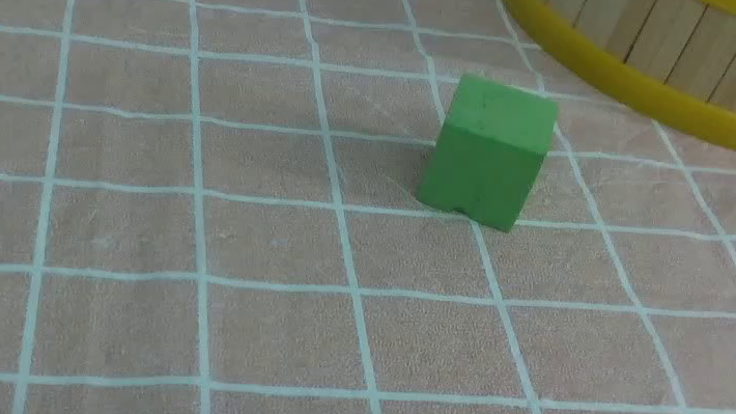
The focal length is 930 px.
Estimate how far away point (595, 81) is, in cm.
39.6
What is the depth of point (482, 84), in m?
0.321
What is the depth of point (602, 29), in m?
0.385
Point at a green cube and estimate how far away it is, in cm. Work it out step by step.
Pixel: (496, 137)
Opposite edges: (466, 215), (513, 89)
Size in pixels = √((513 - 466)² + (215 - 89)²) = 134 px
Physical size ≈ 4.6 cm
Distance from the camera = focal length · physical size / size in pixels = 930 · 4.6 / 134 = 31.9 cm
